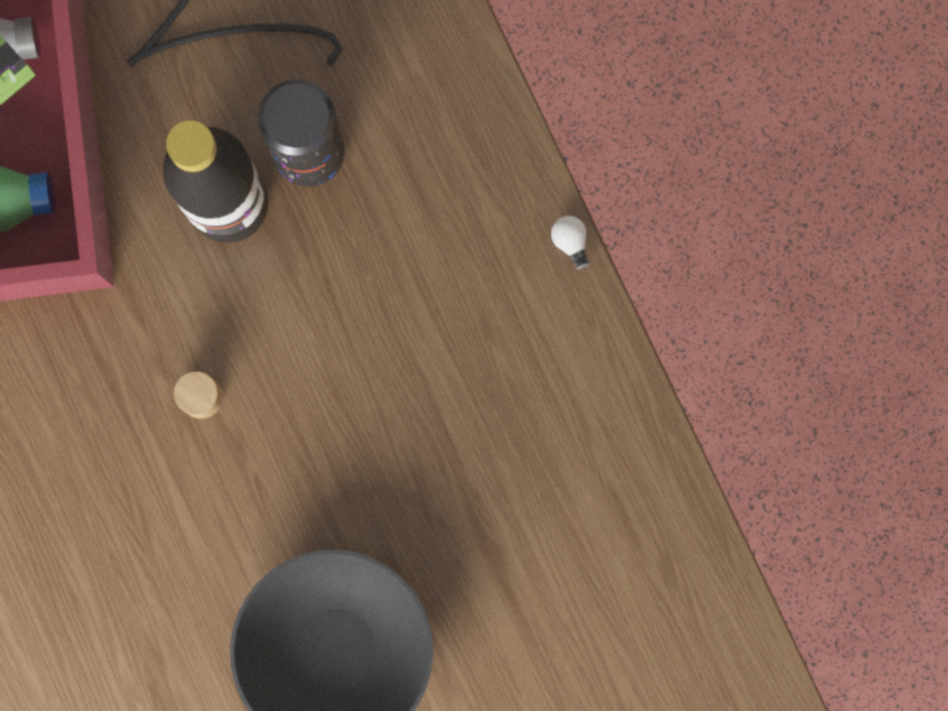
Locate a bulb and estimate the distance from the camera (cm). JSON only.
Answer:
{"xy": [571, 239], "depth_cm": 162.6}

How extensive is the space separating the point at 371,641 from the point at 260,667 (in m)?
0.083

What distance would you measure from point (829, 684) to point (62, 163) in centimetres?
102.4

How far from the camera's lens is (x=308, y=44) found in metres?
1.664

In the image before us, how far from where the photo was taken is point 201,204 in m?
1.500

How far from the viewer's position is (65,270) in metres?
1.571

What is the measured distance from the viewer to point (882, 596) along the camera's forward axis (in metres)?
2.271

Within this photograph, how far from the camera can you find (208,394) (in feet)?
5.252

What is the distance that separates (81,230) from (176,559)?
252mm

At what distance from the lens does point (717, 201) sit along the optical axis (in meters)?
2.310

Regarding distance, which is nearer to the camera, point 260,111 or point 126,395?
point 260,111

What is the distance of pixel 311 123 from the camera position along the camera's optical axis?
4.993 feet

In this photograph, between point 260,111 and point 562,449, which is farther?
point 562,449

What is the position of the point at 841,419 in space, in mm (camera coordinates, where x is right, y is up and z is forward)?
(378, -66, 2289)

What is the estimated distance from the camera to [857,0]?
2331mm

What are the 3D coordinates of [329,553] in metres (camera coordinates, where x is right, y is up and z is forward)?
(-0.103, -0.141, 1.580)

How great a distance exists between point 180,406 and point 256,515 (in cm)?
10.0
